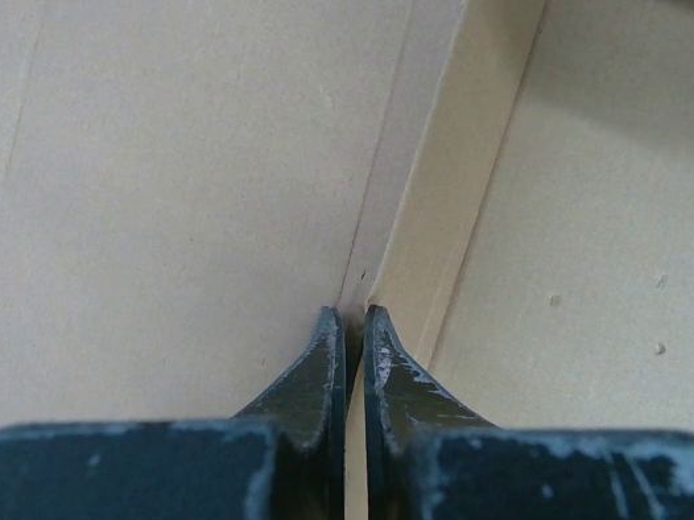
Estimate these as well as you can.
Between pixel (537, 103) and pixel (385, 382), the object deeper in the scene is pixel (537, 103).
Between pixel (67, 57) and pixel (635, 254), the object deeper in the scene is pixel (67, 57).
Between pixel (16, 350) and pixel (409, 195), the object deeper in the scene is pixel (16, 350).
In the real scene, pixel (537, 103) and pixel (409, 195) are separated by 7 cm, point to point.
